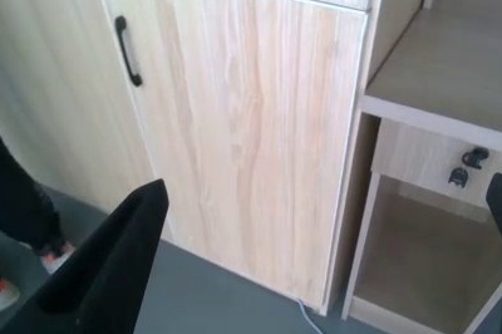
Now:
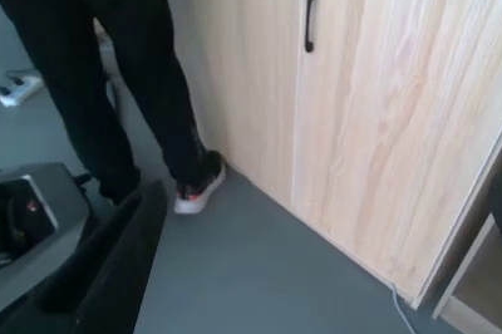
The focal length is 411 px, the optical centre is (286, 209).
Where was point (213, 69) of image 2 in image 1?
[46, 116]
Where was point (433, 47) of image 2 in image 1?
[259, 64]
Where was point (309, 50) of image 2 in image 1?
[137, 84]
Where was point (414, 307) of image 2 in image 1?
[323, 313]
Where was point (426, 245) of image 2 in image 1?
[313, 257]
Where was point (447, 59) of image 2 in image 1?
[276, 75]
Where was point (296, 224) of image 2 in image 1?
[188, 257]
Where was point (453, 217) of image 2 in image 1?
[330, 227]
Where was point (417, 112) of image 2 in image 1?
[264, 131]
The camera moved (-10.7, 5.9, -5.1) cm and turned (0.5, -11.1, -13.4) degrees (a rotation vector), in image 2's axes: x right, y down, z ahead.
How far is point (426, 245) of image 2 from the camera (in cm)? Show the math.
In image 1: (313, 257)
Lens distortion: small
Without the rotation = (313, 257) rotated by (-0.5, 11.1, 13.4) degrees = (381, 277)
Parallax in x = 381 - 426 = -45 px
Pixels from centre = 381 - 286 = 95 px
Depth = (focal length * move right - pixels from centre * move ahead) / parallax = (411 * (-10.7) - 95 * (-5.1)) / (-45) = (-4397.7 - (-484.5)) / (-45) = -3913.2 / (-45) = 87.0 cm
